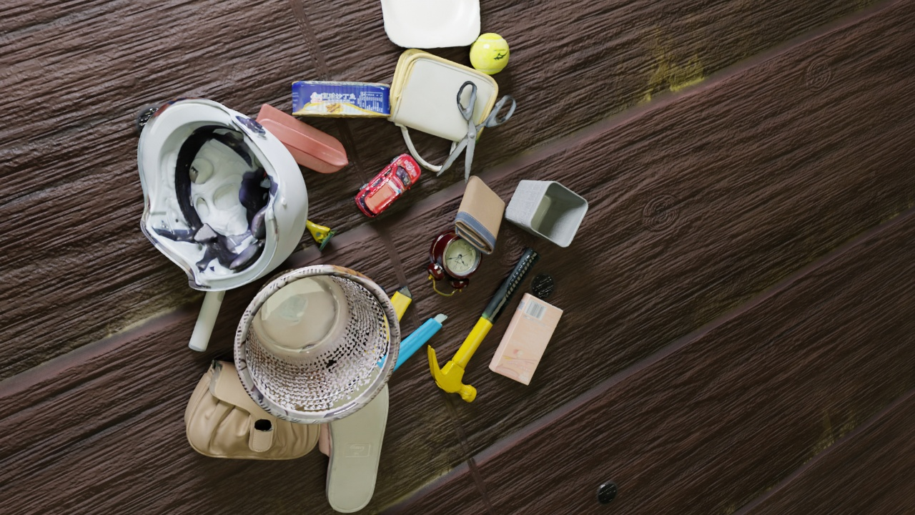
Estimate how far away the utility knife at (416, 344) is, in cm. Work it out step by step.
Edge pixels: (395, 364), (447, 316)
Actual size parallel to the image plane ≈ 12.3 cm
Size in the image = sqrt((447 - 395)^2 + (364 - 316)^2) = 71 px
Focal length ≈ 660 px
Depth = focal length * actual size / size in the image = 660 * 12.3 / 71 = 114.3 cm
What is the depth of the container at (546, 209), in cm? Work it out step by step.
Edge pixels: (514, 192), (580, 225)
Actual size parallel to the image plane ≈ 12.8 cm
Size in the image = sqrt((580 - 514)^2 + (225 - 192)^2) = 74 px
Depth = focal length * actual size / size in the image = 660 * 12.8 / 74 = 114.2 cm
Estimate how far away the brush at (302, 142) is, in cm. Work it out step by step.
Edge pixels: (256, 118), (348, 163)
Actual size parallel to the image plane ≈ 15.4 cm
Size in the image = sqrt((348 - 256)^2 + (163 - 118)^2) = 102 px
Depth = focal length * actual size / size in the image = 660 * 15.4 / 102 = 99.6 cm
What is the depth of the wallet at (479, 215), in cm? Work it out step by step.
Edge pixels: (473, 175), (491, 253)
Actual size parallel to the image plane ≈ 13.5 cm
Size in the image = sqrt((491 - 473)^2 + (253 - 175)^2) = 80 px
Depth = focal length * actual size / size in the image = 660 * 13.5 / 80 = 111.4 cm
